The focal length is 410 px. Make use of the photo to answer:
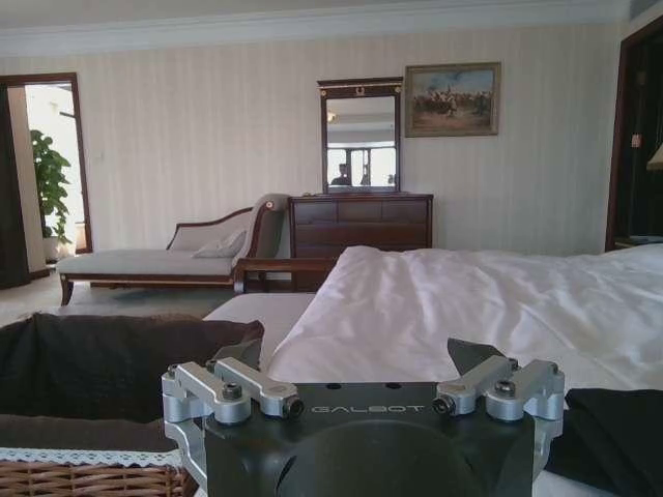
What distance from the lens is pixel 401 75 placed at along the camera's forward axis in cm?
357.6

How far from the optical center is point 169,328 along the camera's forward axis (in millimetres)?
692

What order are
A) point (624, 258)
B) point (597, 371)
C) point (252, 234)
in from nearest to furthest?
point (597, 371), point (624, 258), point (252, 234)

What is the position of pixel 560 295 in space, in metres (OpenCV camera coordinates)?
(0.547, 0.099, 0.978)

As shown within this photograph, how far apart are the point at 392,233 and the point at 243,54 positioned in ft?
6.934

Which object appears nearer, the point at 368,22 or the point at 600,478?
the point at 600,478

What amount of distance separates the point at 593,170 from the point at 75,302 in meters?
4.578

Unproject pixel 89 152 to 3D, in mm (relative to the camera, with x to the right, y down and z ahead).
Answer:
(-2344, -980, 3914)

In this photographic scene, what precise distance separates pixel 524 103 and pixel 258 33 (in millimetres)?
2416

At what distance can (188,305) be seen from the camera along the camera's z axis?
3.295 meters

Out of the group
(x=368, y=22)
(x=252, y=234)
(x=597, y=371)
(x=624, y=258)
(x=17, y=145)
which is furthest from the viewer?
(x=17, y=145)

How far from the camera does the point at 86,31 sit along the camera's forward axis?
3759 mm

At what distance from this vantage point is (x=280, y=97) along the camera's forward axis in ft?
12.143

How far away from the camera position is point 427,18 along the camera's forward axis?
349.1cm

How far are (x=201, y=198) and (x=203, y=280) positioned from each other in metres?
1.024

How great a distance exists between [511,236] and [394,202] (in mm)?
1214

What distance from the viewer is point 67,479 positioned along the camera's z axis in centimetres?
38.8

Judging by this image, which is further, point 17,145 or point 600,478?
point 17,145

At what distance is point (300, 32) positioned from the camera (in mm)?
3604

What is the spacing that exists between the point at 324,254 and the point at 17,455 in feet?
9.854

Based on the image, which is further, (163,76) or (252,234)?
(163,76)

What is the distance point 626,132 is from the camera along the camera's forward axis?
332.1 centimetres

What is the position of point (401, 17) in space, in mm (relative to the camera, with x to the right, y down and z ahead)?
(590, -2051, 3511)
